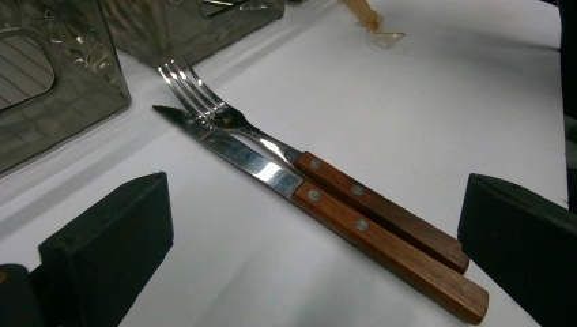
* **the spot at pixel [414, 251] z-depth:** 137 mm
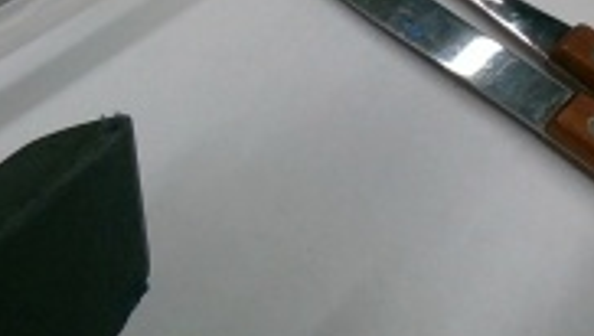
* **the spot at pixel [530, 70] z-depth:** 157 mm
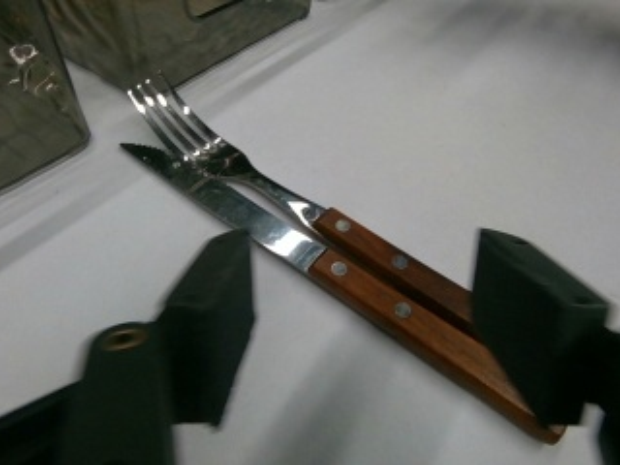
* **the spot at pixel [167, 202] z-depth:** 179 mm
